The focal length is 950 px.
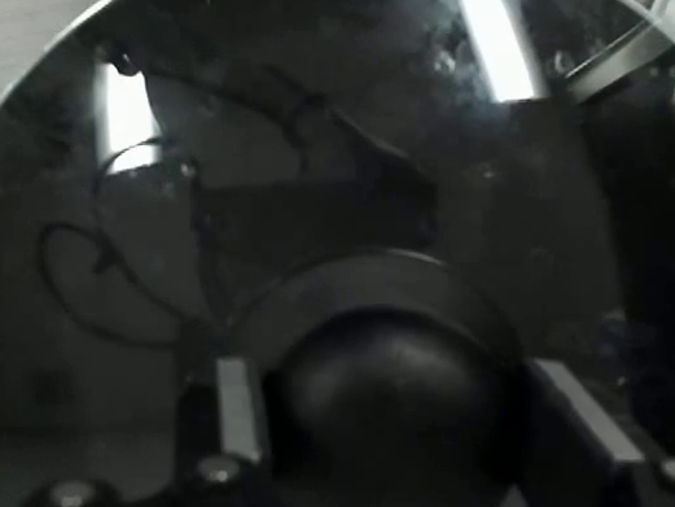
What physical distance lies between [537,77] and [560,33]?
10 mm

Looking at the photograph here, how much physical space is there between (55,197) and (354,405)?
9.1cm

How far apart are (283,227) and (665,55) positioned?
8.8 cm

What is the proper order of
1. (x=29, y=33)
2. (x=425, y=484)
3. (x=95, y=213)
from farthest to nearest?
1. (x=29, y=33)
2. (x=95, y=213)
3. (x=425, y=484)

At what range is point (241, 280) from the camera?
205 millimetres

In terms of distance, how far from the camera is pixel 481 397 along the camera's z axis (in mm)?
158

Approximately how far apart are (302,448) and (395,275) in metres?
0.036

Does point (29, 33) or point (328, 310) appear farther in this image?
point (29, 33)

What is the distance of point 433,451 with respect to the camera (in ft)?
0.507

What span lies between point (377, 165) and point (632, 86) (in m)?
0.056

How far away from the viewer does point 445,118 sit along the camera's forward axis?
20.6 centimetres

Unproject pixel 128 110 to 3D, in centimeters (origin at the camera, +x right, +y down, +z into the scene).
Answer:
(-4.5, -3.1, 20.5)

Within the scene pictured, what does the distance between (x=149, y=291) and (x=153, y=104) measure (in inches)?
1.59

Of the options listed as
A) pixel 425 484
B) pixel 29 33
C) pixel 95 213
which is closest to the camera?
pixel 425 484

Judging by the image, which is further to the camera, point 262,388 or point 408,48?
point 408,48

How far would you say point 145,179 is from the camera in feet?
0.668

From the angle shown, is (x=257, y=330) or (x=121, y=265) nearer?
(x=257, y=330)

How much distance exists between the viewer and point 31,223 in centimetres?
20.5

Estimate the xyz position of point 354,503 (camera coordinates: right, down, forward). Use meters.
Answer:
(0.003, 0.041, 0.154)

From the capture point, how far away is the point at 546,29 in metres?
0.210

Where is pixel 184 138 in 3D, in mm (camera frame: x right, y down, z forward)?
(-33, -25, 204)

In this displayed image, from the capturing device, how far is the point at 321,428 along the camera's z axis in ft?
0.503

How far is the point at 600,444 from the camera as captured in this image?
141mm
